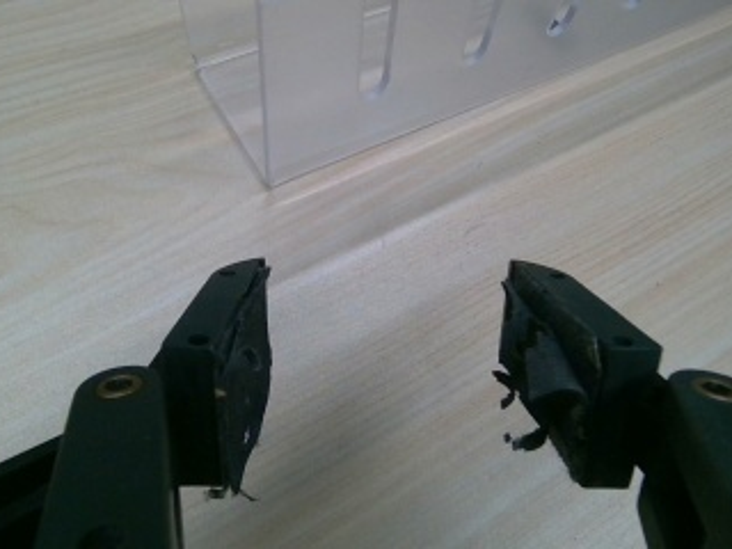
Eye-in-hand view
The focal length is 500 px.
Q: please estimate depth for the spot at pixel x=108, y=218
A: Depth: 15.8 cm.
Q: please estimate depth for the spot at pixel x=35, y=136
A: Depth: 16.9 cm.
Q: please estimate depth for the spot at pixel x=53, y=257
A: Depth: 14.9 cm.
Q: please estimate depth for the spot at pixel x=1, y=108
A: Depth: 17.3 cm.
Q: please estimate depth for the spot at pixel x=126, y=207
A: Depth: 16.1 cm.
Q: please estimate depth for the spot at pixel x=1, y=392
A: Depth: 13.0 cm.
